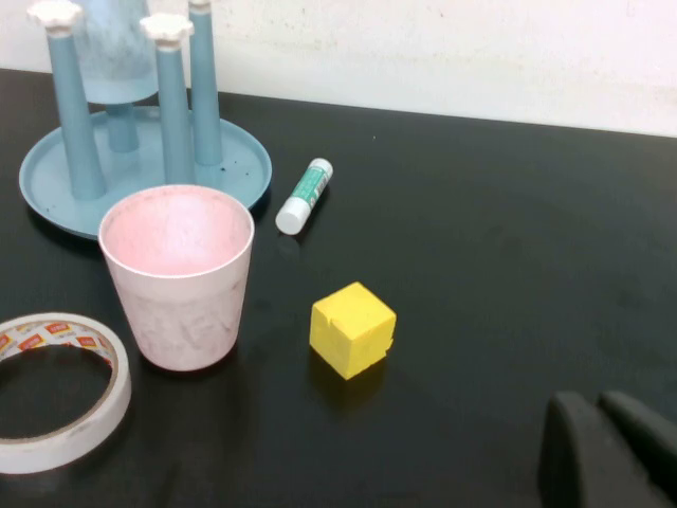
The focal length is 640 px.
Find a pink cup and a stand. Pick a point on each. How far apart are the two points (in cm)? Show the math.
Pink cup: pixel (181, 279), depth: about 30.3 cm
Stand: pixel (42, 185), depth: about 45.2 cm
Gap in the image plane: about 14.5 cm
Depth gap = 45.2 - 30.3 = 14.9 cm
Distance = sqrt(gap in the image plane^2 + depth gap^2) = sqrt(14.5^2 + 14.9^2) = 20.8 cm
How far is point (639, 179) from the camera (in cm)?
55.8
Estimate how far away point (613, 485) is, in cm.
8.3
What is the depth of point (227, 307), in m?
0.334
